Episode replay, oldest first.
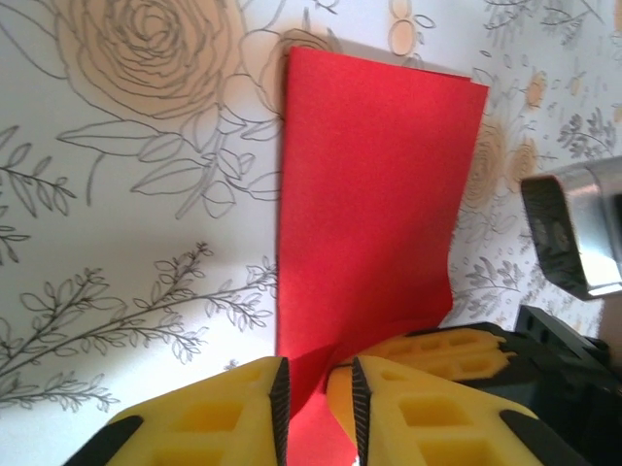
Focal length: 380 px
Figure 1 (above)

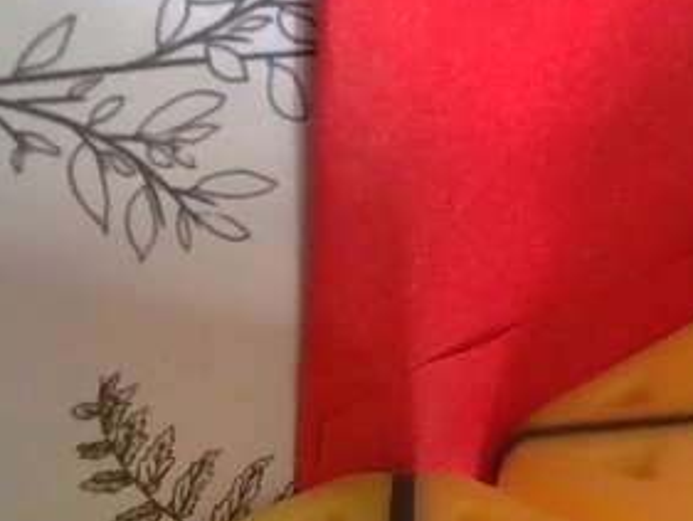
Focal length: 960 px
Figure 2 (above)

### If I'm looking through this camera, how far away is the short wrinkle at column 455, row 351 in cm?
approx. 9.1 cm

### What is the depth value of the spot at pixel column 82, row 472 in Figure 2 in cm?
approx. 7.4 cm

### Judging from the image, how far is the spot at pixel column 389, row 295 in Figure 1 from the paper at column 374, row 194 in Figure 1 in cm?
approx. 4.6 cm

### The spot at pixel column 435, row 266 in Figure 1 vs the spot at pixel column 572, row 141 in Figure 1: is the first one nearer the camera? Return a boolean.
true

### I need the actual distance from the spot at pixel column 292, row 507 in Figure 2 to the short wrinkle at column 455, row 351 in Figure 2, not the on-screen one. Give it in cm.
approx. 2.0 cm

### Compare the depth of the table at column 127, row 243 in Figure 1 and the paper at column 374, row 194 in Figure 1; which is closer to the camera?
the table

